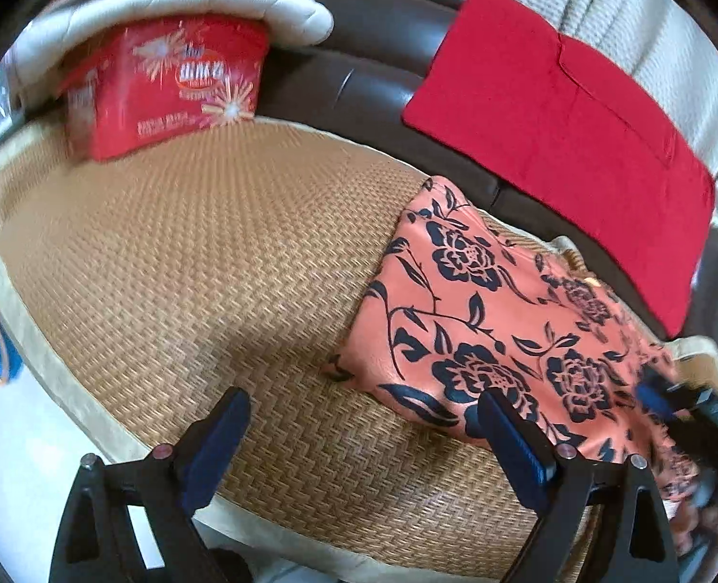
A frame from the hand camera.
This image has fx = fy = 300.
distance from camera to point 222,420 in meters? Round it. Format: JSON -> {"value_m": 0.09}
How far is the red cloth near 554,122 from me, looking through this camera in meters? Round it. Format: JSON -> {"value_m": 0.44}
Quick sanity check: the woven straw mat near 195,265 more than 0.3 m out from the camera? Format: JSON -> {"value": false}
